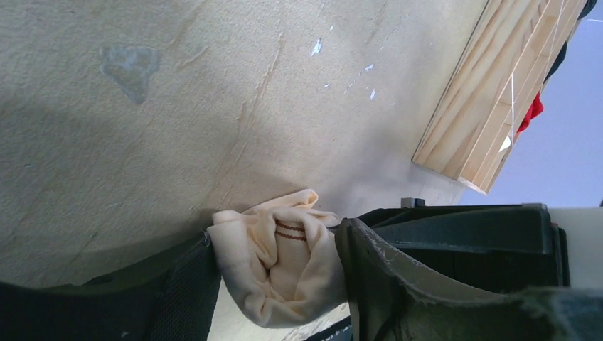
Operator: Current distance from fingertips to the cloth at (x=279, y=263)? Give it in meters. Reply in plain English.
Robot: The straight-line distance between the gripper tips and the cloth at (x=279, y=263) is 0.023 meters.
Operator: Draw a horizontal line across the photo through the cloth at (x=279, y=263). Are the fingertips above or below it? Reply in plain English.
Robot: The fingertips appear above the cloth at (x=279, y=263) in the photo.
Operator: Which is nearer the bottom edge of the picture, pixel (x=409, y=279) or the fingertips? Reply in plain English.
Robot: Pixel (x=409, y=279) is nearer the bottom of the picture than the fingertips.
